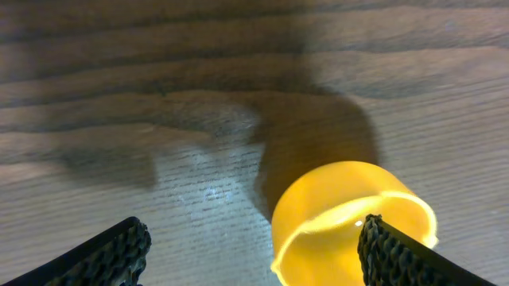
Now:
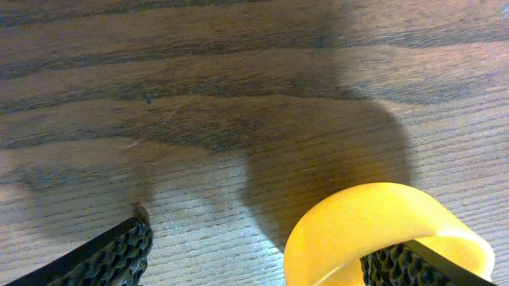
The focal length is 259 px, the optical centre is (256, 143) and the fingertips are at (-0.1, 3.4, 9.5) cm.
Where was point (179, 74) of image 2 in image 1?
[188, 73]
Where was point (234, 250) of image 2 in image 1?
[231, 221]
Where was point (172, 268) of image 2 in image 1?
[179, 236]
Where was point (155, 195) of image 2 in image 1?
[166, 171]
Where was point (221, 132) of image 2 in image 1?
[221, 119]
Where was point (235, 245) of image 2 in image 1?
[232, 217]
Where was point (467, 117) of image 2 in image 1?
[422, 110]
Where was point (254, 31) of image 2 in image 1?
[247, 40]
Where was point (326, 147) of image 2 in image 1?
[306, 133]
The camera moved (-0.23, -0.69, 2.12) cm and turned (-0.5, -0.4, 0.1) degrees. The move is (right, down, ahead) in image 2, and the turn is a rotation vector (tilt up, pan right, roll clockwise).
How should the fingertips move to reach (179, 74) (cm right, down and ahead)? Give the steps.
In image 1: (188, 73)
Lens distortion: small
Without the rotation = (188, 73) rotated by (0.5, 0.4, -0.1) degrees = (190, 71)
Shift in x = 190 − 179 = 11 px
Pixels from centre = 190 − 256 = -66 px
Depth = (focal length × move right − pixels from centre × move ahead) ÷ shift = (259 × (-0.23) − (-66) × 2.12) ÷ 11 = (-59.57 − (-139.92)) ÷ 11 = 80.35 ÷ 11 = 7.3 cm
Right of the camera = (x − centre x) × depth ÷ focal length = (179 − 256) × 7.3 ÷ 259 = -2.2 cm
Down from the camera = (y − centre y) × depth ÷ focal length = (74 − 143) × 7.3 ÷ 259 = -1.9 cm
Offset = (right, down, depth) − fingertips = (-2.2, -1.9, 7.3) − (-0.1, 3.4, 9.5) = (-2.1, -5.3, -2.2) cm
Is that point where the fingertips would close? no
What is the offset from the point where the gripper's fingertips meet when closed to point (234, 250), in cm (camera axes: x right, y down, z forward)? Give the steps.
In image 1: (231, 221)
Lens distortion: small
Without the rotation = (231, 221) rotated by (0.5, 0.4, -0.1) degrees = (233, 219)
Shift in y = 219 − 250 = -31 px
Pixels from centre = 219 − 143 = 76 px
Depth = (focal length × move down − pixels from centre × move ahead) ÷ shift = (259 × (-0.69) − 76 × 2.12) ÷ (-31) = (-178.71 − 161.12) ÷ (-31) = -339.83 ÷ (-31) = 11.0 cm
Right of the camera = (x − centre x) × depth ÷ focal length = (234 − 256) × 11.0 ÷ 259 = -0.9 cm
Down from the camera = (y − centre y) × depth ÷ focal length = (250 − 143) × 11.0 ÷ 259 = 4.5 cm
Offset = (right, down, depth) − fingertips = (-0.9, 4.5, 11.0) − (-0.1, 3.4, 9.5) = (-0.8, 1.1, 1.5) cm
Is that point where the fingertips would close? maybe
